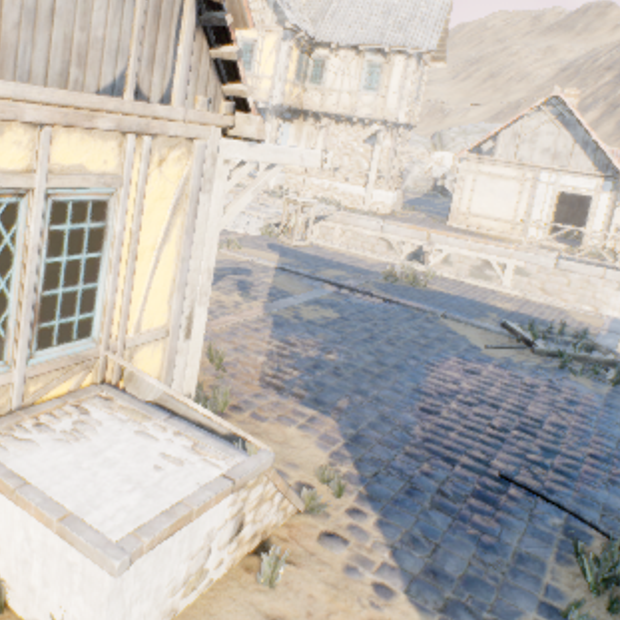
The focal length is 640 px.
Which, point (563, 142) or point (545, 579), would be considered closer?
point (545, 579)

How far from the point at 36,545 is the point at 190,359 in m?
2.95

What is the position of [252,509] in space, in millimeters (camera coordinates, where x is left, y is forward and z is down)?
(459, 4831, 1391)

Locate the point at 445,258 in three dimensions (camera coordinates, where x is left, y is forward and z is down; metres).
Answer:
(-4.86, 24.99, -2.13)

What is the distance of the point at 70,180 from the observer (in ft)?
14.3

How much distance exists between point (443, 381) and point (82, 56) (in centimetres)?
678

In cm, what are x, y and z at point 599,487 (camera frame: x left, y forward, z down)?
(-280, 734, 169)

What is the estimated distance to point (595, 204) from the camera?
26424 millimetres

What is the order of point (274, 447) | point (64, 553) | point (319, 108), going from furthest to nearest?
point (319, 108)
point (274, 447)
point (64, 553)

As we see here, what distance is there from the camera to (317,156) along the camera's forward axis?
22.2 feet

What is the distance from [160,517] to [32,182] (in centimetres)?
230

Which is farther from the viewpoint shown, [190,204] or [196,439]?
[190,204]

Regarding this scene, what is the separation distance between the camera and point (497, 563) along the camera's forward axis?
18.5 feet

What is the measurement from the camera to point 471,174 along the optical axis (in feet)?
90.1

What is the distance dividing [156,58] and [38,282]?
2025mm

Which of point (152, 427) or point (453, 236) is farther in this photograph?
point (453, 236)

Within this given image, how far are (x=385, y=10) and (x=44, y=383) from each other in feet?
88.7

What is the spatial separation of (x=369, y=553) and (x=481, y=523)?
4.20 ft

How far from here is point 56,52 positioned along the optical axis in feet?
13.0

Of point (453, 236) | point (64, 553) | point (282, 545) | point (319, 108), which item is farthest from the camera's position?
point (319, 108)

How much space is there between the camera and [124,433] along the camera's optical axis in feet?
15.3

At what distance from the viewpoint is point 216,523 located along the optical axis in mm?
4385

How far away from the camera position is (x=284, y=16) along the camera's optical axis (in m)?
24.6
